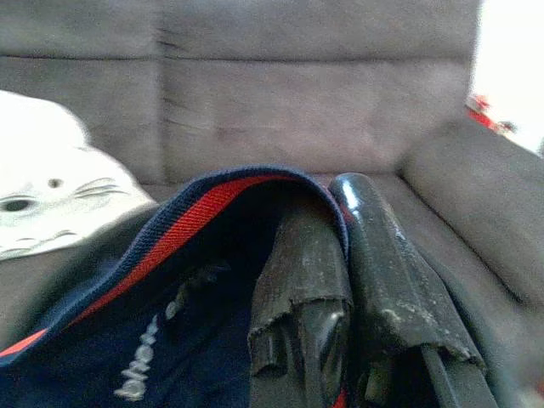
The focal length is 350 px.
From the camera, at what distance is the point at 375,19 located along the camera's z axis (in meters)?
0.887

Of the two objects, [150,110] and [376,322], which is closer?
[376,322]

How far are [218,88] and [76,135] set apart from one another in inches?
14.82

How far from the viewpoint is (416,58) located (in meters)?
0.931

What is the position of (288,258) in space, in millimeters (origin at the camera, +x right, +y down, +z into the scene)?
(3, 11, 63)

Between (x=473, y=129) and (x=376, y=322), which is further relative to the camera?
(x=473, y=129)

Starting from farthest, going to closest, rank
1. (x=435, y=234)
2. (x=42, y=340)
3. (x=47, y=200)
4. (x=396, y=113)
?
(x=396, y=113) → (x=435, y=234) → (x=47, y=200) → (x=42, y=340)

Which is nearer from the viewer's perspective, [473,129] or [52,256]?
[52,256]

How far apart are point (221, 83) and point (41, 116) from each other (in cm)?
41.3

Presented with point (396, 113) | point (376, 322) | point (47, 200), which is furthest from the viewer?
point (396, 113)

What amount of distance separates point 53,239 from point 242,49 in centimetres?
61.8

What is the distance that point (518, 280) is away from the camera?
63.1cm

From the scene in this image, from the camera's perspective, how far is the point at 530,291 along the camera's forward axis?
0.612 m

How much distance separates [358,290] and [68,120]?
0.795 metres

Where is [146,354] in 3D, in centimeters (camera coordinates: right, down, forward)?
(-5.2, 6.3, 14.0)

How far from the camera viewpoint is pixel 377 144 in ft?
3.108

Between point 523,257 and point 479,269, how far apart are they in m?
0.083

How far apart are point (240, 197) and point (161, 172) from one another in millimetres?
898

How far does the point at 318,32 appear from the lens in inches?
34.72

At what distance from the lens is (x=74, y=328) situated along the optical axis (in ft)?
0.354

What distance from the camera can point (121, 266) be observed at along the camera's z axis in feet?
0.293

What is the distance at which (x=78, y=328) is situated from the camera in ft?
0.359

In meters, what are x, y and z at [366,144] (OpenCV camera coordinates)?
(0.255, -0.156, 0.942)
